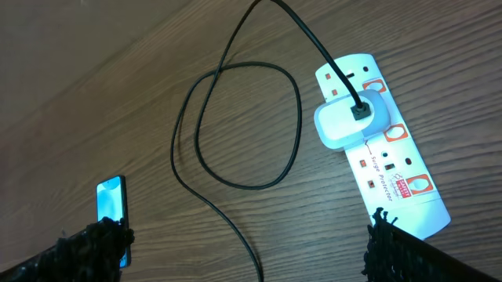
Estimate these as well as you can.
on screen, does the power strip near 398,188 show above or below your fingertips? above
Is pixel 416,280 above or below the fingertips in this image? below
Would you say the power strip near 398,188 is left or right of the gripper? right
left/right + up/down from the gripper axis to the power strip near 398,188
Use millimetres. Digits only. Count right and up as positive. [144, -74]
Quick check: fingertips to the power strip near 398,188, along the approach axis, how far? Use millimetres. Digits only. 133
